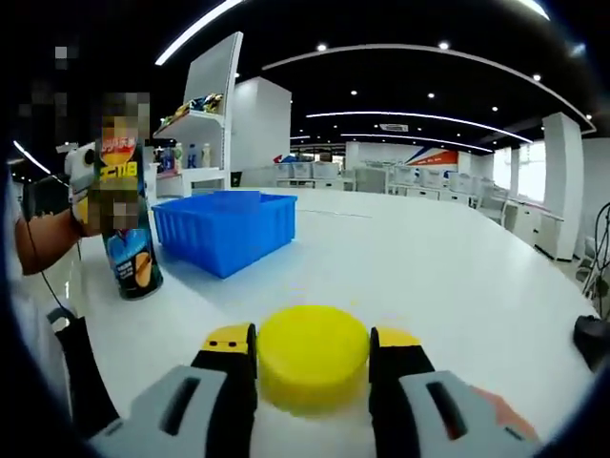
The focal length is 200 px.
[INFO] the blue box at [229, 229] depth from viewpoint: 20 cm.
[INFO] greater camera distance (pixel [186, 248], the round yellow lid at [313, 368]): Pixel [186, 248].
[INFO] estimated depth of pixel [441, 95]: 289 cm.
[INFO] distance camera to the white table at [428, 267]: 24 cm.
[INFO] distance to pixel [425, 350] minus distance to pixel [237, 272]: -12 cm.
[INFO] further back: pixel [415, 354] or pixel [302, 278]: Pixel [302, 278].
